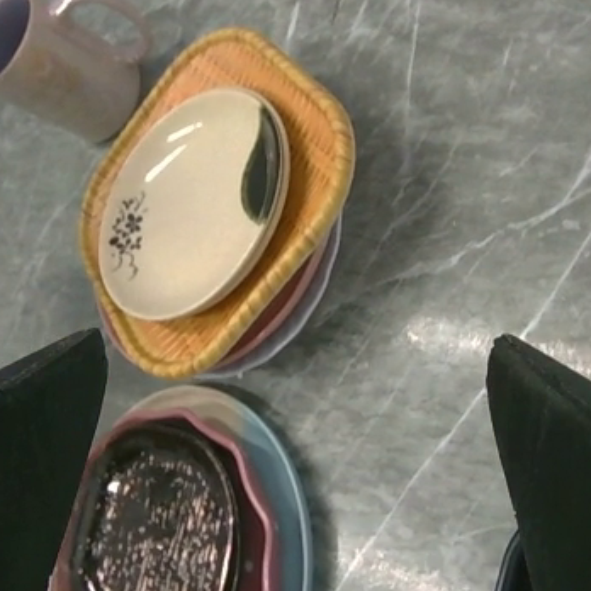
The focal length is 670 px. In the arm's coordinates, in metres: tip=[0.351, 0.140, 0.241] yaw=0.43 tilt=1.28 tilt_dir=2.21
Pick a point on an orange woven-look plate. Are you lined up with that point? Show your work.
Orange woven-look plate: pixel (179, 348)
Going straight down, the gripper lands at: (570, 433)
Offset right in the image ≈ -0.201 m
Offset up in the image ≈ 0.054 m
Image right, in the arm's axes = (cos(yaw), sin(yaw)) = (cos(0.43), sin(0.43)) = (0.909, 0.417)
Image up, in the arm's axes = (-sin(yaw), cos(yaw)) = (-0.417, 0.909)
Move = offset right × image right + offset up × image up = -0.201 × (0.909, 0.417) + 0.054 × (-0.417, 0.909) = (-0.205, -0.035) m
Target = tip + move = (0.351, 0.140) + (-0.205, -0.035) = (0.146, 0.105) m
Length of the move = √((-0.205)² + (-0.035)²) = 0.208 m
Lined up (within 0.02 m)? 0.208 ≥ 0.02, so no
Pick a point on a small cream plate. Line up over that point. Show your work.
Small cream plate: pixel (197, 192)
Going straight down, the gripper lands at: (570, 433)
Offset right in the image ≈ -0.194 m
Offset up in the image ≈ 0.153 m
Image right, in the arm's axes = (cos(yaw), sin(yaw)) = (cos(0.43), sin(0.43)) = (0.909, 0.417)
Image up, in the arm's axes = (-sin(yaw), cos(yaw)) = (-0.417, 0.909)
Move = offset right × image right + offset up × image up = -0.194 × (0.909, 0.417) + 0.153 × (-0.417, 0.909) = (-0.240, 0.058) m
Target = tip + move = (0.351, 0.140) + (-0.240, 0.058) = (0.111, 0.198) m
Length of the move = √((-0.240)² + 0.058²) = 0.247 m
Already lined up (within 0.02 m)? 0.247 ≥ 0.02, so no
